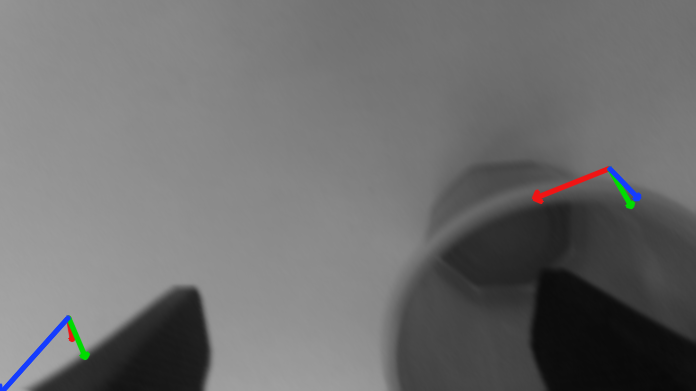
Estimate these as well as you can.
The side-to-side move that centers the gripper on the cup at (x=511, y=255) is 0.051 m right.
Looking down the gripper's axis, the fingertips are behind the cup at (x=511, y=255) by 0.048 m.
